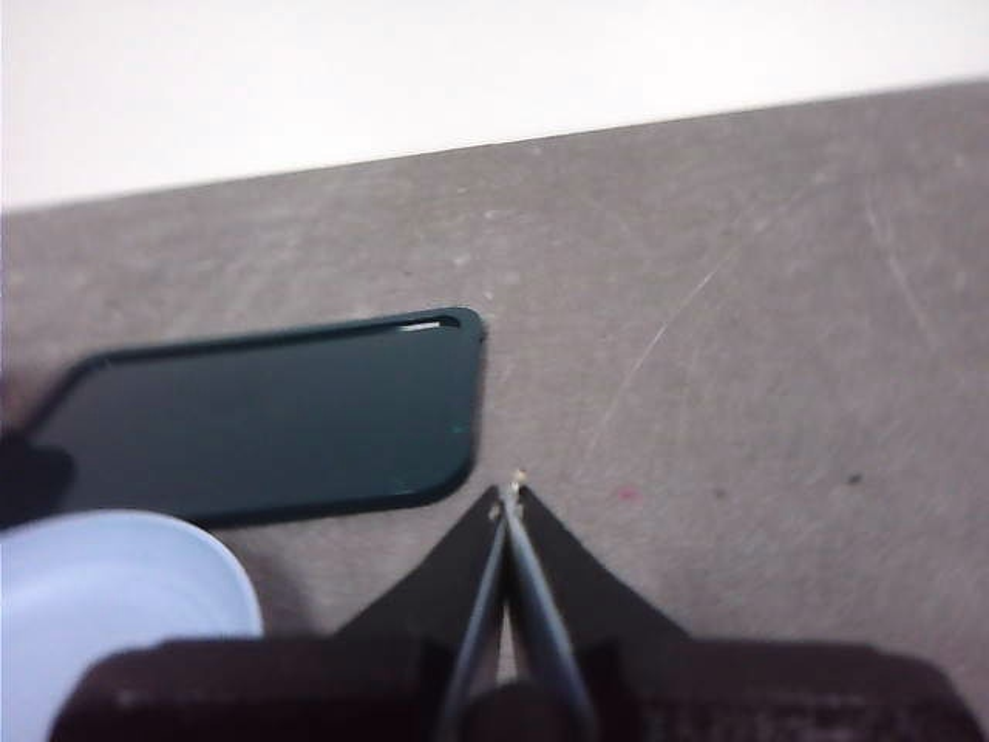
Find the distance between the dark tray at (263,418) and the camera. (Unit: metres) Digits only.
0.362
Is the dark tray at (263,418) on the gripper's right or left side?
left
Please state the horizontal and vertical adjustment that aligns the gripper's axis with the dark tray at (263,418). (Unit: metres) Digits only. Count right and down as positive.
(-0.126, 0.083)
